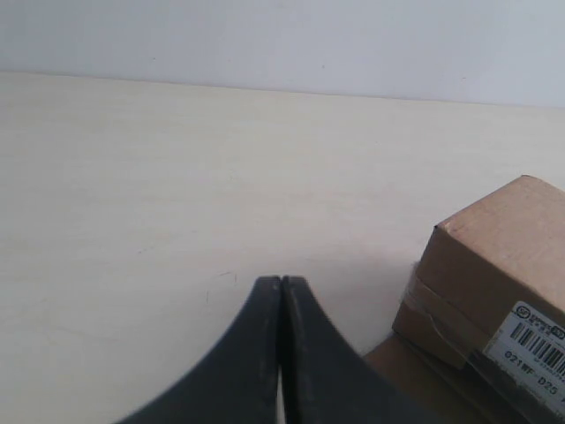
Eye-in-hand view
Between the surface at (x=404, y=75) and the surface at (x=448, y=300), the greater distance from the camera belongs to the surface at (x=404, y=75).
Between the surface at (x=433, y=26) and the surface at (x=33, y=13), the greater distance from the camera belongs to the surface at (x=433, y=26).
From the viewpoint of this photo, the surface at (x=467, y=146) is 62.4 centimetres away.
